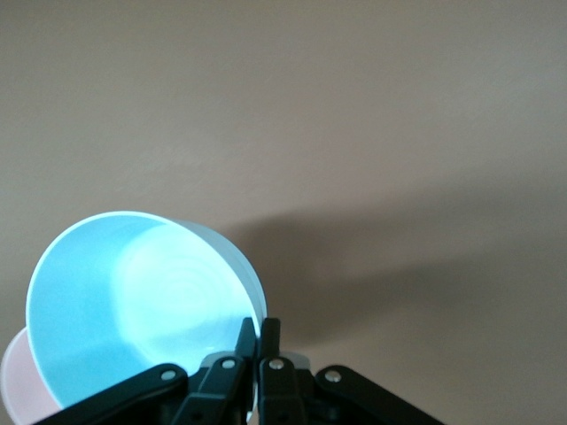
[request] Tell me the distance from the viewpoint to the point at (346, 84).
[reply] 0.287 meters.
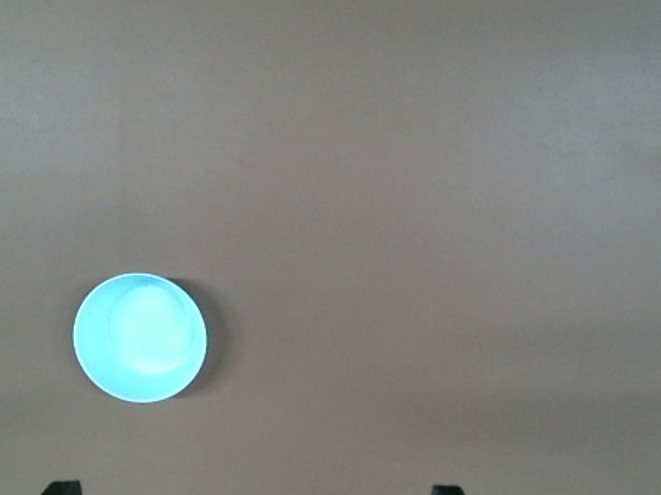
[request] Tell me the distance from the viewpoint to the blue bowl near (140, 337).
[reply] 0.564 meters.
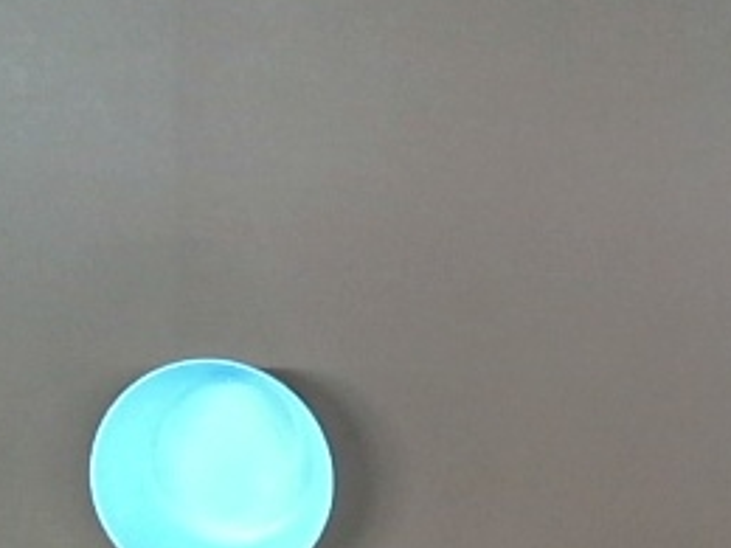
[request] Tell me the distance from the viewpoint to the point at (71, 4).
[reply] 0.582 meters.
